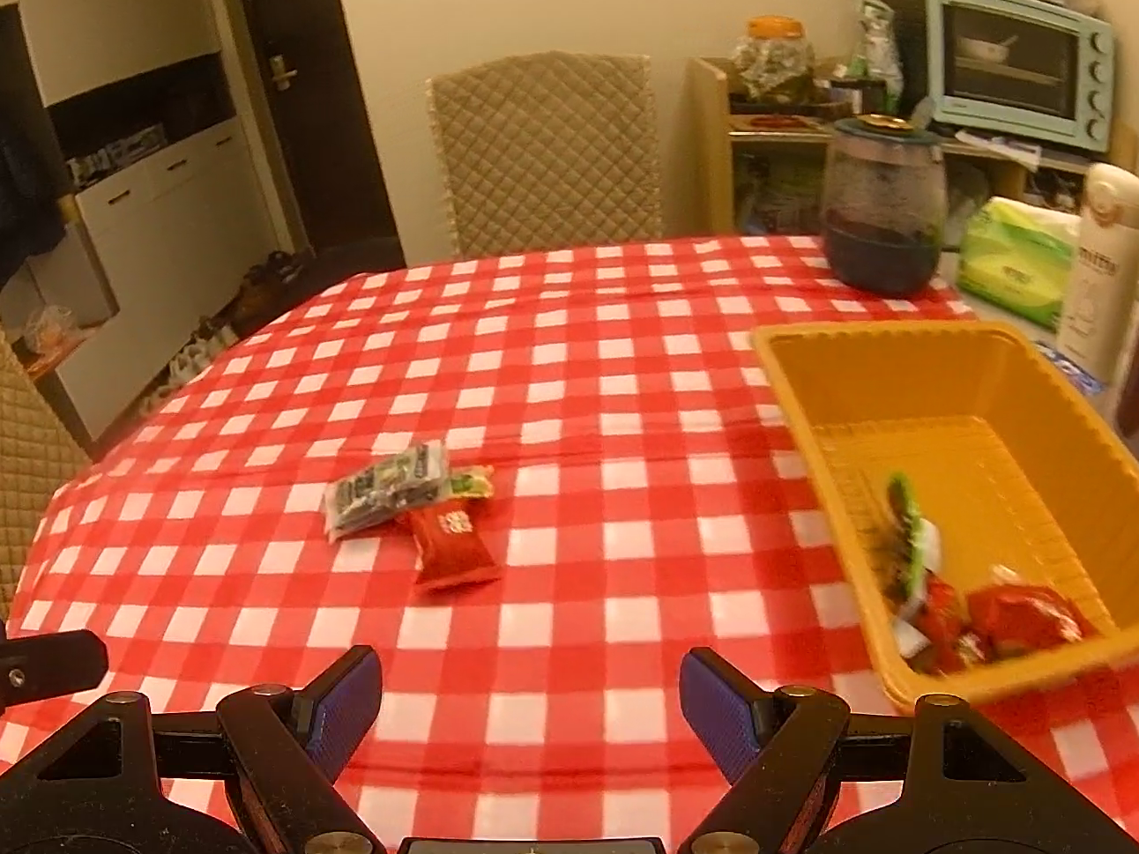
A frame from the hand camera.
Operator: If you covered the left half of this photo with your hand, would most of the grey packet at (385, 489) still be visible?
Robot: no
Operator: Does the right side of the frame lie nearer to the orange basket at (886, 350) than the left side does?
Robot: yes
